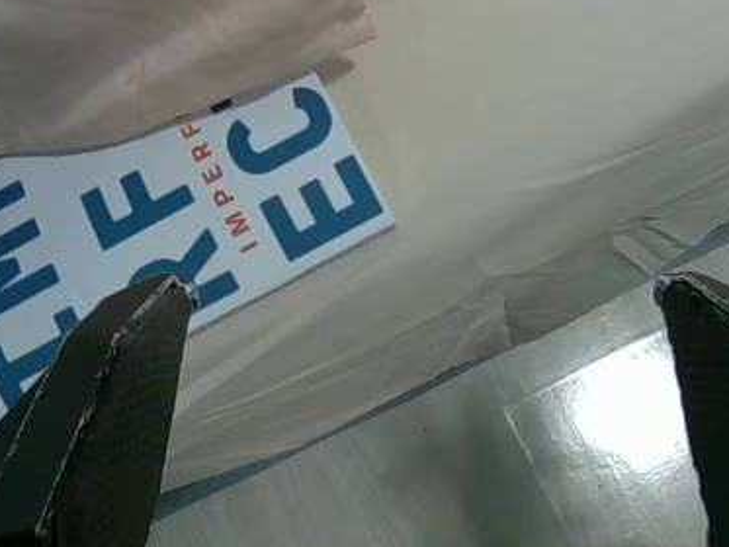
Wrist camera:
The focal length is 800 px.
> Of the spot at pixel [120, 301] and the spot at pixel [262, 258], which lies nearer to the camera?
the spot at pixel [120, 301]
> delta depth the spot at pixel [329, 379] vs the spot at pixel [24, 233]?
about 0.051 metres
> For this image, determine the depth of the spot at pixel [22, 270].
about 0.334 metres
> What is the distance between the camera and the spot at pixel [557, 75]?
about 0.345 metres
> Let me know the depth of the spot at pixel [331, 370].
about 0.381 metres
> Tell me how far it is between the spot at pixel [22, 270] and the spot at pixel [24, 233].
about 0.016 metres
